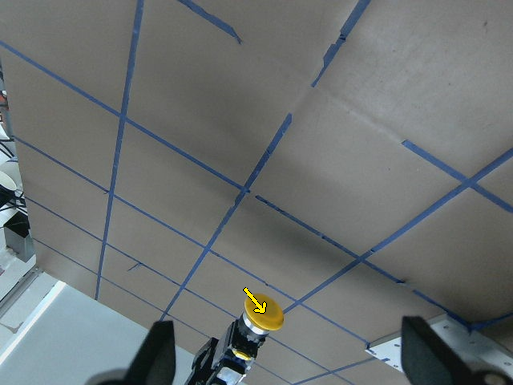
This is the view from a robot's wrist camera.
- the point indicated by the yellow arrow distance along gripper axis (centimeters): 26.6
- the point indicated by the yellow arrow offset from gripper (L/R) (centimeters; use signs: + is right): -0.7
